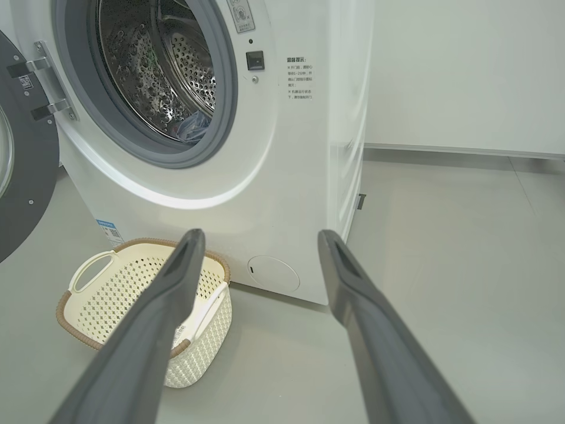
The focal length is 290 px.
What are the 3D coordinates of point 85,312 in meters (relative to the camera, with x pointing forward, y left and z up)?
(0.534, 0.405, -0.206)

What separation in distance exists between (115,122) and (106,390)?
23.58 inches

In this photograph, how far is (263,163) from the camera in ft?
1.499

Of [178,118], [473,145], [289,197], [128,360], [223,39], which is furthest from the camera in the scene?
[473,145]

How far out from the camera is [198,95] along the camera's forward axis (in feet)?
2.117

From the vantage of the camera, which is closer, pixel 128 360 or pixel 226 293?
pixel 128 360

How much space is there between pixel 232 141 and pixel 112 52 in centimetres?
30.9

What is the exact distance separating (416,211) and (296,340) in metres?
0.563

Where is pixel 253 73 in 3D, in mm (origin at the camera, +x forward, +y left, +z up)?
(406, 41, 188)

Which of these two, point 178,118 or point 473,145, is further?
point 473,145

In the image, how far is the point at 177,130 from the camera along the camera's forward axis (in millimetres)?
595

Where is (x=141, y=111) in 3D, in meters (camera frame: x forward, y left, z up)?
(0.582, 0.293, 0.210)

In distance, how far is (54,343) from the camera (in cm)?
58.3

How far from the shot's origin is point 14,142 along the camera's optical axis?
17.63 inches

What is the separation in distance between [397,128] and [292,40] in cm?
78.1

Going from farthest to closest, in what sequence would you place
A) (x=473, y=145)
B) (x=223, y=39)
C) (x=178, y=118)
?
(x=473, y=145) > (x=178, y=118) > (x=223, y=39)

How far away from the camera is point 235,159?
19.40 inches

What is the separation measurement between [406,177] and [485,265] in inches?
17.68

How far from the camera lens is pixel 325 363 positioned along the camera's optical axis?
1.747ft

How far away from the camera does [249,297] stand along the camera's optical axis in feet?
2.214

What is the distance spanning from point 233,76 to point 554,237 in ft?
2.853

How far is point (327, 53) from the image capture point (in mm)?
354

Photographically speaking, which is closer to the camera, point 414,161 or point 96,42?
point 96,42
